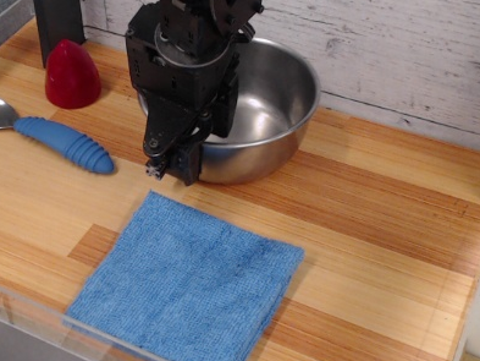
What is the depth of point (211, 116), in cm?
48.7
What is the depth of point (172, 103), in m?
0.429
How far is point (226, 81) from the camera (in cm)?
45.5
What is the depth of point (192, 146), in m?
0.432
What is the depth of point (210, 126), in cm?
49.8
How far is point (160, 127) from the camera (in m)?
0.421
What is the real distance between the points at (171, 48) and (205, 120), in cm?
10.9
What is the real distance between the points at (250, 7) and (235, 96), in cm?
9.2
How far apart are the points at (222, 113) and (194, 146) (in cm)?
5.3
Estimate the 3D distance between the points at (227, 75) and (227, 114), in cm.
2.9
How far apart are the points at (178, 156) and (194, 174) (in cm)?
2.6
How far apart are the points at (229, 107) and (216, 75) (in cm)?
4.8
